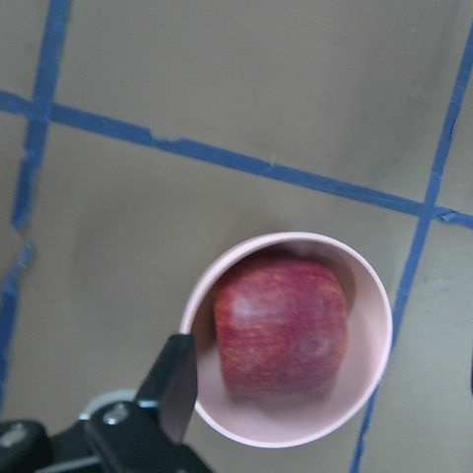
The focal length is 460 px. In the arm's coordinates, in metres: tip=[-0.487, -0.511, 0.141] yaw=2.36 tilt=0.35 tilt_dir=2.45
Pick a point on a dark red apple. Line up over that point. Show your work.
Dark red apple: at (279, 309)
Going straight down, the gripper lands at: (274, 287)
Gap right in the picture ≈ 0.001 m
Gap up in the picture ≈ -0.011 m
Picture right, in the arm's axes = (cos(yaw), sin(yaw)) = (cos(2.36), sin(2.36)) = (-0.710, 0.704)
Picture up, in the arm's axes = (-sin(yaw), cos(yaw)) = (-0.704, -0.710)
Move = gap right × picture right + gap up × picture up = 0.001 × (-0.710, 0.704) + (-0.011) × (-0.704, -0.710) = (0.007, 0.009) m
New position = tip + move = (-0.487, -0.511) + (0.007, 0.009) = (-0.480, -0.502) m
Length of the move = √(0.007² + 0.009²) = 0.011 m
Lined up to begin with (within 0.02 m)? 0.011 < 0.02, so yes
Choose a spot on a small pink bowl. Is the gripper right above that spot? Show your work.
Small pink bowl: at (290, 421)
Going straight down, the gripper lands at: (274, 287)
Gap right in the picture ≈ 0.013 m
Gap up in the picture ≈ -0.088 m
Picture right, in the arm's axes = (cos(yaw), sin(yaw)) = (cos(2.36), sin(2.36)) = (-0.710, 0.704)
Picture up, in the arm's axes = (-sin(yaw), cos(yaw)) = (-0.704, -0.710)
Move = gap right × picture right + gap up × picture up = 0.013 × (-0.710, 0.704) + (-0.088) × (-0.704, -0.710) = (0.053, 0.072) m
New position = tip + move = (-0.487, -0.511) + (0.053, 0.072) = (-0.434, -0.439) m
Length of the move = √(0.053² + 0.072²) = 0.089 m
Lined up (within 0.02 m)? 0.089 ≥ 0.02, so no
